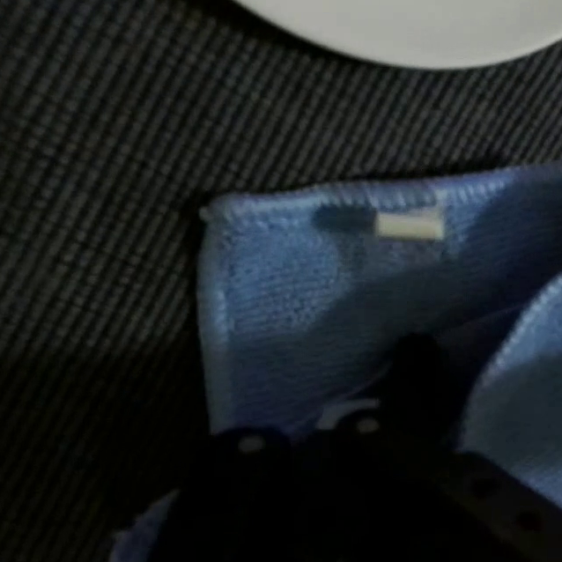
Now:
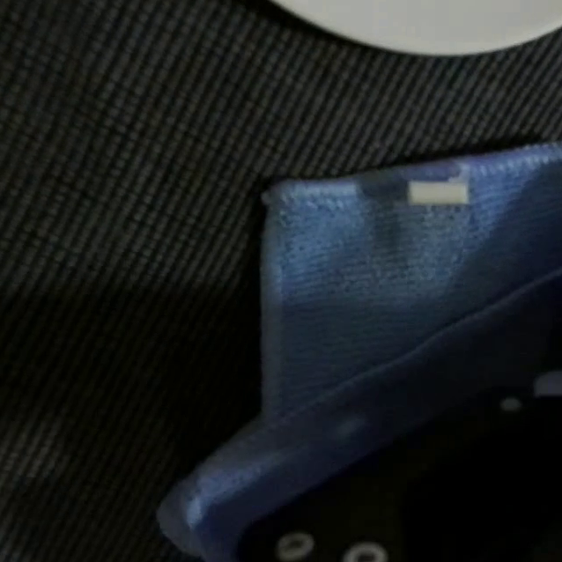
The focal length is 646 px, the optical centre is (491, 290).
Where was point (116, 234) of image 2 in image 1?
[40, 279]
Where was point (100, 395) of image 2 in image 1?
[16, 479]
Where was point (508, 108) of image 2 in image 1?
[499, 130]
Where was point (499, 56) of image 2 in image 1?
[489, 73]
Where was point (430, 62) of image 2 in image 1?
[415, 77]
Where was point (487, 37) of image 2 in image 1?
[481, 50]
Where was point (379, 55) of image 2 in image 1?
[358, 68]
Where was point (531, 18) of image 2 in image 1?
[526, 32]
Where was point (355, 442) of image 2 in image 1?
hidden
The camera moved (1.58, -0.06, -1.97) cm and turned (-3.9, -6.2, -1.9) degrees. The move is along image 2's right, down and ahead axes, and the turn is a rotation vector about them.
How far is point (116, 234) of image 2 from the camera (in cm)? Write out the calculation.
Same point in image 1: (40, 279)
Lens distortion: small
Corrected for the turn = (40, 279) rotated by (3.9, 6.2, 1.9) degrees = (137, 224)
Parallax in x = 137 − 116 = 21 px
Pixels from centre = 137 − 491 = -354 px
Depth = (focal length × move right − pixels from centre × move ahead) ÷ parallax = (646 × 1.58 − (-354) × (-1.97)) ÷ 21 = (1020.68 − 697.38) ÷ 21 = 323.3 ÷ 21 = 15.4 cm
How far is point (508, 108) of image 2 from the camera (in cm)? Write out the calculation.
Same point in image 1: (499, 130)
Lens distortion: small
Corrected for the turn = (499, 130) rotated by (3.9, 6.2, 1.9) degrees = (576, 83)
Parallax in x = 576 − 508 = 68 px
Pixels from centre = 576 − 491 = 85 px
Depth = (focal length × move right − pixels from centre × move ahead) ÷ parallax = (646 × 1.58 − 85 × (-1.97)) ÷ 68 = (1020.68 − (-167.45)) ÷ 68 = 1188.13 ÷ 68 = 17.5 cm
